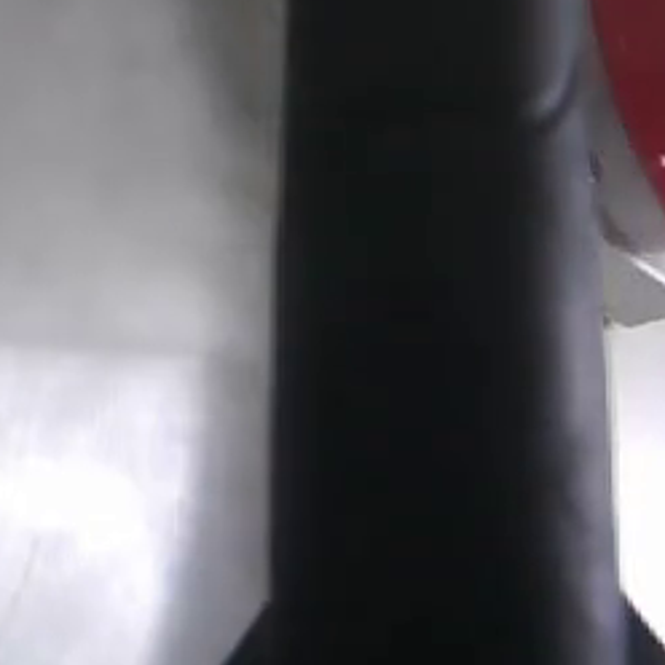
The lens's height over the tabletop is 13.7 centimetres.
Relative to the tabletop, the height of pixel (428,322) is 9.9 centimetres.
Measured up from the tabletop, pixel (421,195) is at 9.9 centimetres.
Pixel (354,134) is 9.6 centimetres above the tabletop.
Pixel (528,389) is 10.2 centimetres above the tabletop.
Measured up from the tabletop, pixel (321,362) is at 9.3 centimetres.
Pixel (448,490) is 9.9 centimetres above the tabletop.
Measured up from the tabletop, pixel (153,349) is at 0.0 centimetres.
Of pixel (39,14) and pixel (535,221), pixel (535,221) is higher.
